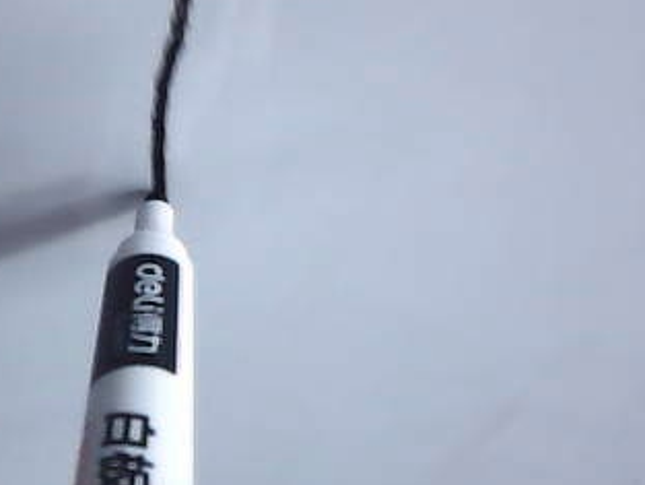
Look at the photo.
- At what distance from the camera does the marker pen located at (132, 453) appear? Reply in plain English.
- 10.3 centimeters, roughly.
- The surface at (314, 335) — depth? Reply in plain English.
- Close to 21.6 centimeters.
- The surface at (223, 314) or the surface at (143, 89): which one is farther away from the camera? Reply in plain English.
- The surface at (223, 314) is deeper.
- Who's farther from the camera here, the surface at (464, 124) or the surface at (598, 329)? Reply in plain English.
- The surface at (598, 329), I'd say.
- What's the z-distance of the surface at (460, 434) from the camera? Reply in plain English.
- 24.4 centimeters from the camera.
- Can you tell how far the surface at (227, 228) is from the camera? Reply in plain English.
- About 19.1 centimeters from the camera.
